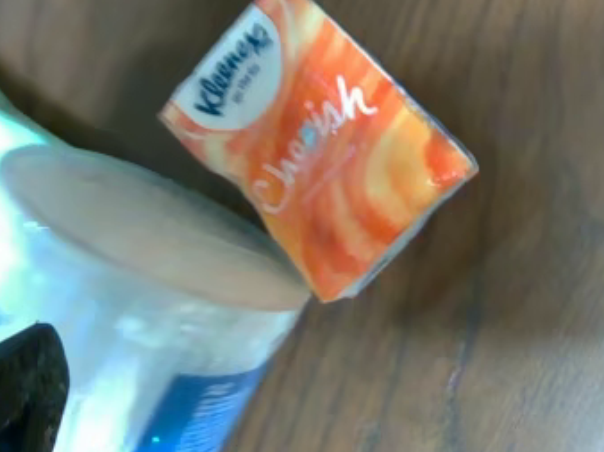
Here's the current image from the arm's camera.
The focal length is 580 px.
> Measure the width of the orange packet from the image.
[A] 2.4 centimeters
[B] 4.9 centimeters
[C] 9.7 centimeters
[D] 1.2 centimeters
B
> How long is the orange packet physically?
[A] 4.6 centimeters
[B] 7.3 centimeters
B
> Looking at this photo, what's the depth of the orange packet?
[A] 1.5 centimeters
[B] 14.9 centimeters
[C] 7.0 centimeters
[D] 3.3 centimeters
B
